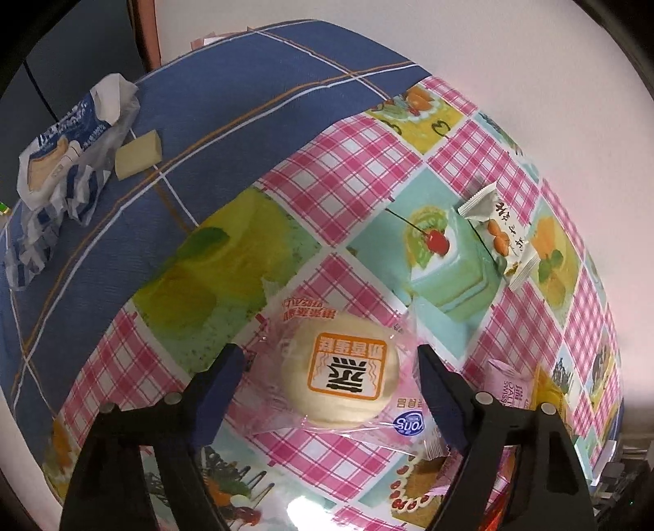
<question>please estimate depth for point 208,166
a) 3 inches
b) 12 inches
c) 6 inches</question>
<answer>c</answer>
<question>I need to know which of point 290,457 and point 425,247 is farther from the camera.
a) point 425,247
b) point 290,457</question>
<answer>a</answer>
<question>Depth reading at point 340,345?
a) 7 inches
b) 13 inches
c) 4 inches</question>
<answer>c</answer>
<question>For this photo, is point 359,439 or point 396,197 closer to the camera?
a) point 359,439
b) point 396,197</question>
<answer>a</answer>
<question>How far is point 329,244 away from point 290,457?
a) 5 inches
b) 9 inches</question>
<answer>a</answer>
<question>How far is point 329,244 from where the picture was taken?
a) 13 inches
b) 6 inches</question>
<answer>b</answer>
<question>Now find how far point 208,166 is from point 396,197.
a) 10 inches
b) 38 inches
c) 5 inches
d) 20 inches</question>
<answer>c</answer>
